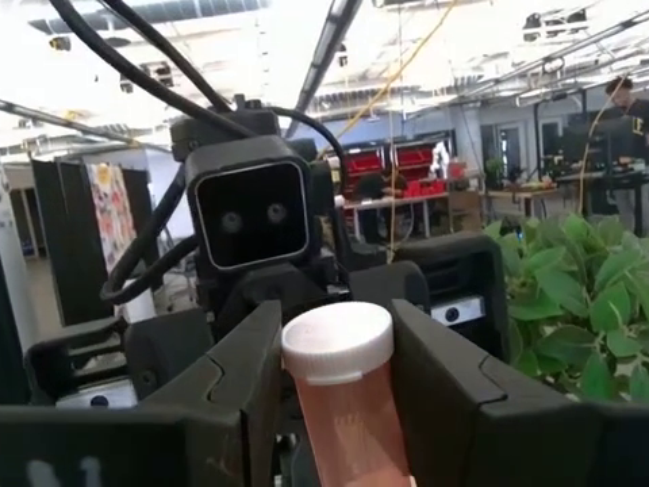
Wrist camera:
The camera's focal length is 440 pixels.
Compute the depth of the spot at (426,188) in camera coordinates. The spot at (426,188) sits about 4.64 m away.
Report the depth value at the spot at (490,250). It's about 0.19 m away.
Camera distance of the spot at (521,26)? The depth is 4.23 m.
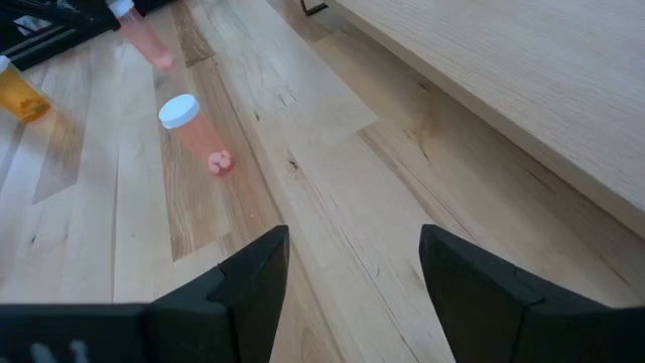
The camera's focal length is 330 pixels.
Compute the depth of the spot at (303,58) in camera coordinates. The spot at (303,58) sits about 0.33 m away.
Report the depth value at the spot at (560,295). It's about 0.06 m away.
Camera distance of the spot at (240,292)? The depth is 0.06 m.
